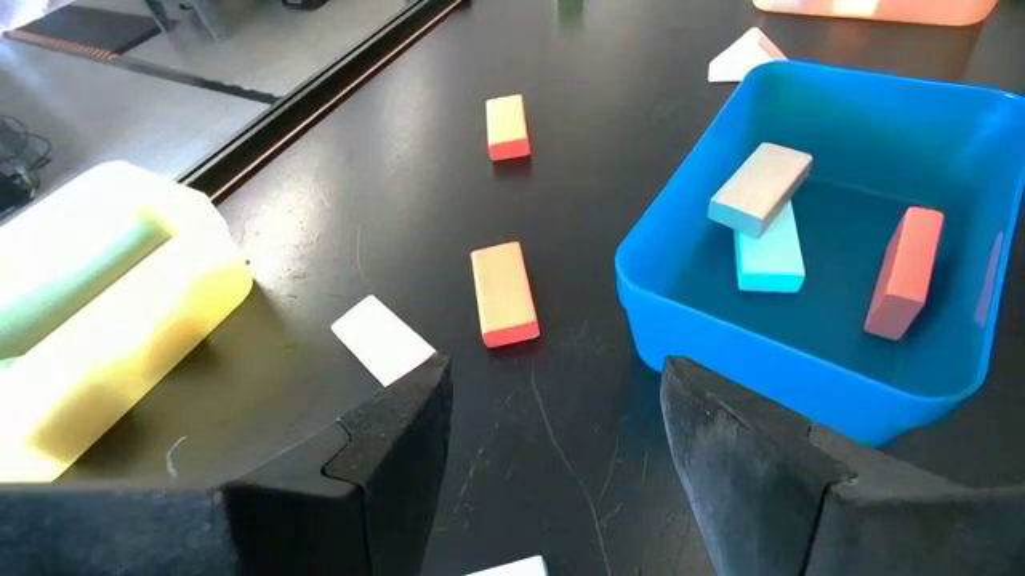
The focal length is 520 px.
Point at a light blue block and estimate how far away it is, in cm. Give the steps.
Position in the image: (771, 255)
Opposite edges: (733, 258), (799, 246)
Size in pixels = √((799 − 733)² + (258 − 246)²) = 67 px
Real size ≈ 3.2 cm
Depth = focal length × real size ÷ size in pixels = 520 × 3.2 ÷ 67 = 24.8 cm
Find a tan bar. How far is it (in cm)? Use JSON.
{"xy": [761, 186], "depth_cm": 26.9}
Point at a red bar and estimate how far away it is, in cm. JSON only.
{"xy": [905, 274], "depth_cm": 22.9}
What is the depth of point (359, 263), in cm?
33.4
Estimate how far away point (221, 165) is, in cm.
41.7
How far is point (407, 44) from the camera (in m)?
0.53
